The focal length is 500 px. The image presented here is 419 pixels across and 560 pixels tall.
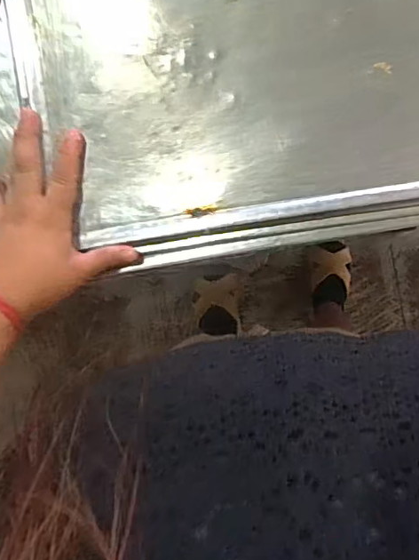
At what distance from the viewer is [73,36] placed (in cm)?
39.4

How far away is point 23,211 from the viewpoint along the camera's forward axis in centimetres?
39.6

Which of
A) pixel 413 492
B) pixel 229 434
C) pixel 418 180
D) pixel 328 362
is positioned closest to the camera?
pixel 413 492

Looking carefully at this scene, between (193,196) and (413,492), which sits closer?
(413,492)

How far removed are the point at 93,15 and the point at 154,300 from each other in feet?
3.083

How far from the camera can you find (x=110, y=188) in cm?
41.3

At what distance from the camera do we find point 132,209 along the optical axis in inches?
16.25

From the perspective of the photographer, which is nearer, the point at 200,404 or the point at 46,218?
the point at 200,404

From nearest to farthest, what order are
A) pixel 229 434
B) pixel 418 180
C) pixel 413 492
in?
pixel 413 492
pixel 229 434
pixel 418 180

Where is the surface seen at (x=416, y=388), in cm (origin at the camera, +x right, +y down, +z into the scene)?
(8.6, 4.4, 20.2)

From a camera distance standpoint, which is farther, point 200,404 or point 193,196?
point 193,196

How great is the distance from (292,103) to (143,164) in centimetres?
13.2

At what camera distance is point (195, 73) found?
396 mm

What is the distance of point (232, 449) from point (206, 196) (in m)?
0.249

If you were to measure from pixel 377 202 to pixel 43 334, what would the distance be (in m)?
1.041

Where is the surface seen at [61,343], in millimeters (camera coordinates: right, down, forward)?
(-340, 138, 1311)

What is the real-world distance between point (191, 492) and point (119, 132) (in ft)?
0.982

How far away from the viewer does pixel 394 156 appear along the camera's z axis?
0.383 m

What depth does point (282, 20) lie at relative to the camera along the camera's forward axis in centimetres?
37.9

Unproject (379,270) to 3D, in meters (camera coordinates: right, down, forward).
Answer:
(0.447, -0.029, 1.253)

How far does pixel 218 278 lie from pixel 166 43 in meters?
0.866

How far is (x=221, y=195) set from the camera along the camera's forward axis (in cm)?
40.5

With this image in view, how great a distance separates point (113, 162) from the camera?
1.347ft
